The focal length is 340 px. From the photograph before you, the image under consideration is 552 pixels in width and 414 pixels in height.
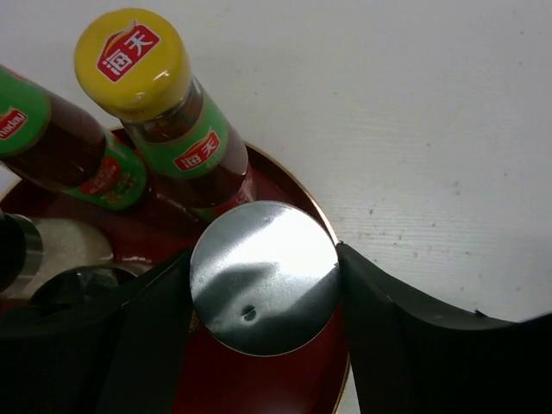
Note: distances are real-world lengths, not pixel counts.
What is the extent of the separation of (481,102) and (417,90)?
58 millimetres

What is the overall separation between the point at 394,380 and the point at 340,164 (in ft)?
0.761

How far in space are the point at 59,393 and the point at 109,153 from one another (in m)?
0.180

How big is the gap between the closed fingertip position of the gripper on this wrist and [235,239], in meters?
0.028

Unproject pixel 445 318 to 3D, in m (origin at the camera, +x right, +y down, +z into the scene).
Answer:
(0.034, 0.022, 0.069)

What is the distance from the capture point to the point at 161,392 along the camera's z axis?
0.341 ft

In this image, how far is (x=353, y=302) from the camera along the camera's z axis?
0.116 meters

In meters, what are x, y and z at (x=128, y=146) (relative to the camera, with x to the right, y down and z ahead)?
(-0.113, -0.049, 0.256)

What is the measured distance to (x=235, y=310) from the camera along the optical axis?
0.394ft

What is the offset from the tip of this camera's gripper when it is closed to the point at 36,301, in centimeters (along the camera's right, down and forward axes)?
(-11.0, 2.4, 1.1)

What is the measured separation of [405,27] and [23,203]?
37.1 cm

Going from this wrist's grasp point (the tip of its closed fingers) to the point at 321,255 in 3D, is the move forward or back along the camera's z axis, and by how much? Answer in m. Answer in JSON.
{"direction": "back", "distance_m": 0.025}

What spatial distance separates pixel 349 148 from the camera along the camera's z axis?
11.61 inches

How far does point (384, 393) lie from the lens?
0.274ft

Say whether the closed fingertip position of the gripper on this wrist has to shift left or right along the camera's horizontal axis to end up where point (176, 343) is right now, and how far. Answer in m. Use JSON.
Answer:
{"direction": "left", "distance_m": 0.030}

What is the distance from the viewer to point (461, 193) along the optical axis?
0.287 m

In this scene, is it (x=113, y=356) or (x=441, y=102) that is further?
(x=441, y=102)

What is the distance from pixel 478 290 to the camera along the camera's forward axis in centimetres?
27.2

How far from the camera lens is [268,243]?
124 millimetres

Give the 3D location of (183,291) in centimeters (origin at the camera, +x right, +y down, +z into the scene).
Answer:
(-3.5, 3.0, 12.7)

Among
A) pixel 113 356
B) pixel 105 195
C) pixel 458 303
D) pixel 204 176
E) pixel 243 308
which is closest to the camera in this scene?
pixel 113 356

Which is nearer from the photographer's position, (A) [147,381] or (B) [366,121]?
(A) [147,381]

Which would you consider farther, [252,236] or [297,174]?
[297,174]

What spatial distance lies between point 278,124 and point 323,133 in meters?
0.041

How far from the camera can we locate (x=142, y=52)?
0.324 feet

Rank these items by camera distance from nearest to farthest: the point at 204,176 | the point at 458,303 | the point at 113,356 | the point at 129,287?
the point at 113,356 < the point at 129,287 < the point at 204,176 < the point at 458,303

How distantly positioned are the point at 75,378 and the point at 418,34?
1.191 ft
